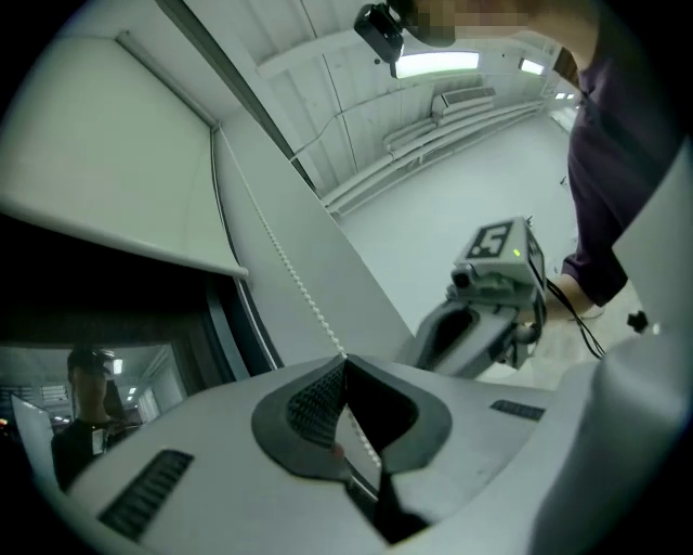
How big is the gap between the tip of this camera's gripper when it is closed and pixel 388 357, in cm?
17.2

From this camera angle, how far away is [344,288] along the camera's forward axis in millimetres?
284

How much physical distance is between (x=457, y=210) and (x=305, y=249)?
213.2 centimetres

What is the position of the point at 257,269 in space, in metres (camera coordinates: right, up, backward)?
(-0.209, 0.017, -0.355)

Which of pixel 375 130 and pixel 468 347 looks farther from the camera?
pixel 375 130

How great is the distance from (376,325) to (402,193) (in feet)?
6.807

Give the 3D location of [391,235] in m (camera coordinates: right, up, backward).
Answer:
(0.530, 0.483, -1.860)

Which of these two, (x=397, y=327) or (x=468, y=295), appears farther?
(x=397, y=327)

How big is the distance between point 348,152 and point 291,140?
0.740 metres

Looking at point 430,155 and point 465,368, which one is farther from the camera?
point 430,155

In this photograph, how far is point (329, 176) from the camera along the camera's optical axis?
1.766 m

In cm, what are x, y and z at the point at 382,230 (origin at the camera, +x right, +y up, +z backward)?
(43.5, 55.5, -189.2)

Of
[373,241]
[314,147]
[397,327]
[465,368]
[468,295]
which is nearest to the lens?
[465,368]

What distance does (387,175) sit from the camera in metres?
1.670

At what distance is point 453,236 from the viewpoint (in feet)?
5.527

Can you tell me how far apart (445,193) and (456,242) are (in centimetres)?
65.9

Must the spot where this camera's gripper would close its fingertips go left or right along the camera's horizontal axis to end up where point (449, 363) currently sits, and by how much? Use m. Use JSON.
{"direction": "right", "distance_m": 0.073}

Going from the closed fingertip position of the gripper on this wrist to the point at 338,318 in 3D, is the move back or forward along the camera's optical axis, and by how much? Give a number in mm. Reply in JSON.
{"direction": "forward", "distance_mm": 171}

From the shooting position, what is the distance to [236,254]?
0.379 m

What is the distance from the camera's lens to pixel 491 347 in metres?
0.098

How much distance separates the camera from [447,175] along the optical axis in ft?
5.783

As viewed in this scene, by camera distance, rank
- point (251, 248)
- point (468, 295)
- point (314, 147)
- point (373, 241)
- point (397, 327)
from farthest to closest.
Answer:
point (373, 241), point (314, 147), point (251, 248), point (397, 327), point (468, 295)

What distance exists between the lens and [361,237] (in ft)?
6.401

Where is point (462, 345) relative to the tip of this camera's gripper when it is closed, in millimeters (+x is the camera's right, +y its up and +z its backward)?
(88, -4, -3)

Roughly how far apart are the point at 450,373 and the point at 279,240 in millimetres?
361

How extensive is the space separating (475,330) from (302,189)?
15.57 inches

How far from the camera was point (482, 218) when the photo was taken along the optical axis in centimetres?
160.0
